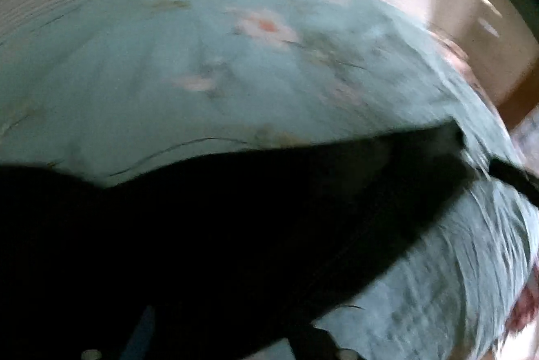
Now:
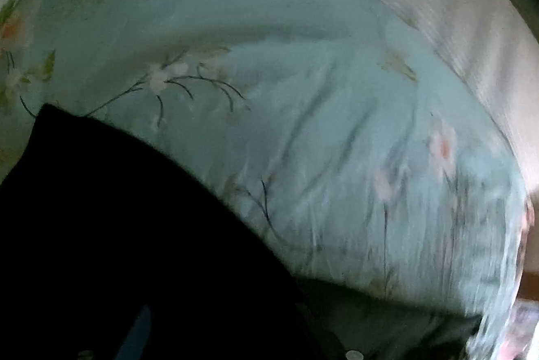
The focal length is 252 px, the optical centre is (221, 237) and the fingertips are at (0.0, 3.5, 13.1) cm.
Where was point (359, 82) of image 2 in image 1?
[130, 41]
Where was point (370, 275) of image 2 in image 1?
[230, 146]
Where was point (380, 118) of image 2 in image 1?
[161, 46]
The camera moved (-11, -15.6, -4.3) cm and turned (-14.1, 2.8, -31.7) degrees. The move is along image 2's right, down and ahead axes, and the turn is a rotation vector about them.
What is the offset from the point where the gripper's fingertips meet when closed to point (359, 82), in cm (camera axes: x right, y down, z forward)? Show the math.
Match in image 1: (130, 41)
Lens distortion: too large to triangulate
Depth by eye ~ 20.2 cm
Right of the camera ~ 14.9 cm
Down from the camera ~ -16.7 cm
Offset = (right, down, depth) - fingertips = (14.9, -16.7, 20.2) - (0.0, 3.5, 13.1) = (14.9, -20.2, 7.1) cm
If I closed now, would that point be between the fingertips? no
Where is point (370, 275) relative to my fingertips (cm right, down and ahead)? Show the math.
Match in image 1: (230, 146)
Lens distortion: noticeable, but triangulation still works here
Corrected for the turn = (230, 146) rotated by (14.1, -2.8, 31.7) degrees = (289, 90)
Disparity in y = 90 - 275 = -185 px
Pixels from centre = 90 - 237 = -147 px
Depth = (focal length * move down - pixels from centre * move ahead) / disparity = (252 * (-15.6) - (-147) * (-4.3)) / (-185) = (-3931.2 - 632.1) / (-185) = -4563.3 / (-185) = 24.7 cm
Right of the camera ~ 16.9 cm
Down from the camera ~ 4.3 cm
Offset = (right, down, depth) - fingertips = (16.9, 4.3, 24.7) - (0.0, 3.5, 13.1) = (16.9, 0.8, 11.6) cm
If I closed now, would that point be between the fingertips? no
